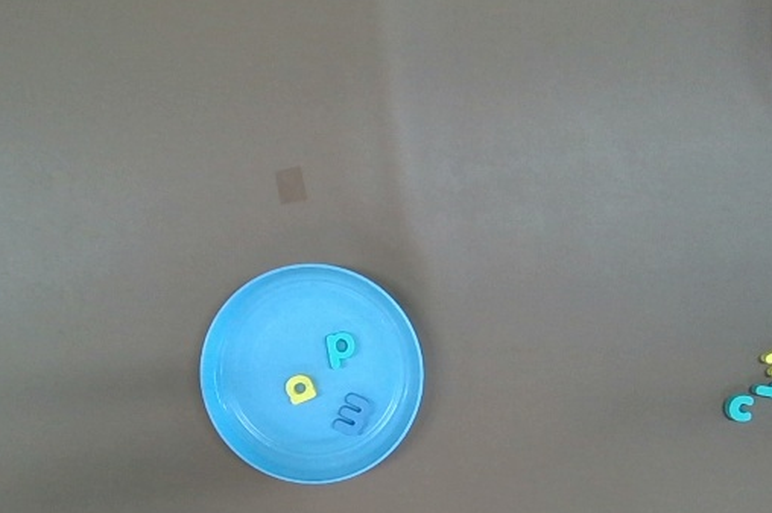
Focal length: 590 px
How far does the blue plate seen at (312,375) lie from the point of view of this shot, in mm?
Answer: 540 mm
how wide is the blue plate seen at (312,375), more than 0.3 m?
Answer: no
